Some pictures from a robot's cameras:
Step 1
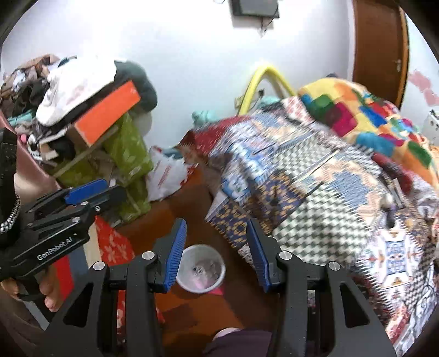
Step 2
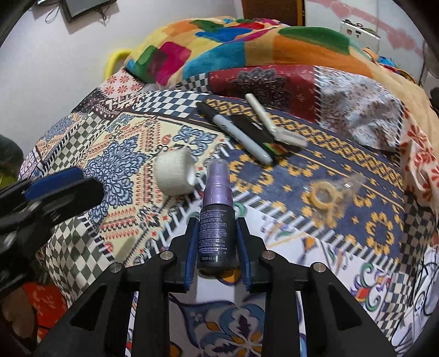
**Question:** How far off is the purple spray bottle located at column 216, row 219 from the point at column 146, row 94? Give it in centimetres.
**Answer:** 31.3 centimeters

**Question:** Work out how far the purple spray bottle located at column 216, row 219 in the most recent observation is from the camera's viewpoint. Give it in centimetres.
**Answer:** 10.8 centimeters

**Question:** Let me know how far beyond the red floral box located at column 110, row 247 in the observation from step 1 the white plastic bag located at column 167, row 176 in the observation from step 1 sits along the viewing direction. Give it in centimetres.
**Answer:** 39.4 centimeters

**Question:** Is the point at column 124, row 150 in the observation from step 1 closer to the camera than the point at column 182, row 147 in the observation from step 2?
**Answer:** no

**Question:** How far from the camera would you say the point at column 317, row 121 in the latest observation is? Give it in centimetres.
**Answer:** 22.2 centimeters

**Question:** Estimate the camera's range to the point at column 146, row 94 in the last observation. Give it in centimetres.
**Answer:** 29.8 centimeters

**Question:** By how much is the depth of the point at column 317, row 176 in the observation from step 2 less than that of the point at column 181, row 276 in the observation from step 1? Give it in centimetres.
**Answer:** 45.1 centimeters

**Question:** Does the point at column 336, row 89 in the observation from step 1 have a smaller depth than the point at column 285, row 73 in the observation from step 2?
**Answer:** no

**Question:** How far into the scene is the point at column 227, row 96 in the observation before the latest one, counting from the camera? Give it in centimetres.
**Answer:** 119.5 centimeters

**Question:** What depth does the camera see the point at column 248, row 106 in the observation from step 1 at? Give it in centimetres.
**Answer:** 121.4 centimeters

